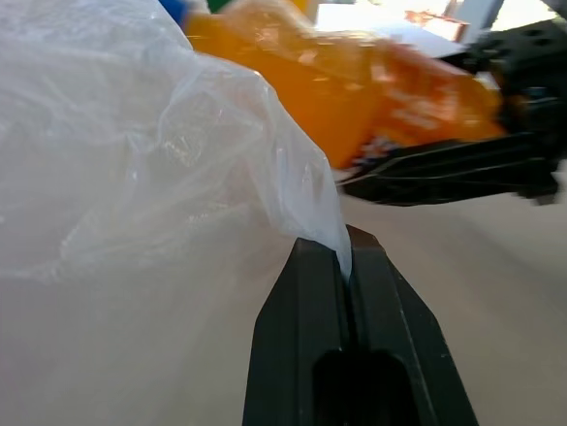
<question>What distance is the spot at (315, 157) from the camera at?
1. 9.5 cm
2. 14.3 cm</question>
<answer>1. 9.5 cm</answer>
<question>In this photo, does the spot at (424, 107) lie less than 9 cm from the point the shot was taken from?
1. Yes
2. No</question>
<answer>2. No</answer>
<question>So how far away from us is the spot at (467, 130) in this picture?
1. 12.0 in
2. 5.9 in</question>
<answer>2. 5.9 in</answer>
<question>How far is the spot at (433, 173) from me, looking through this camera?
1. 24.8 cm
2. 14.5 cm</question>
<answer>2. 14.5 cm</answer>
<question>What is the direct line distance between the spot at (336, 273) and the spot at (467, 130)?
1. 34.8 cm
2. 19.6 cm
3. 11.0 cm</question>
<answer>3. 11.0 cm</answer>
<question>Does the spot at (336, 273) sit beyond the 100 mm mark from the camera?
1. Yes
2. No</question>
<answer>2. No</answer>
